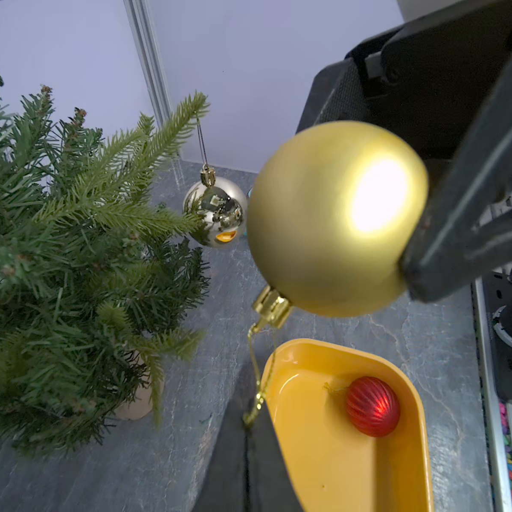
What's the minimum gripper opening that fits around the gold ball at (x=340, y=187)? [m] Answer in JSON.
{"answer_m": 0.043}
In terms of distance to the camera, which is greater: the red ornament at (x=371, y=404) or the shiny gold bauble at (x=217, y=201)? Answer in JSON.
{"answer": "red ornament"}
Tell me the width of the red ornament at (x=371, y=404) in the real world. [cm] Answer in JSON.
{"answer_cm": 5.5}
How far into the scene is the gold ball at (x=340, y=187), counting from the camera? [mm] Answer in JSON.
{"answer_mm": 69}
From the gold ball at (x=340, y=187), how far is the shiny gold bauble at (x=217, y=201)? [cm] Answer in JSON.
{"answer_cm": 17.7}
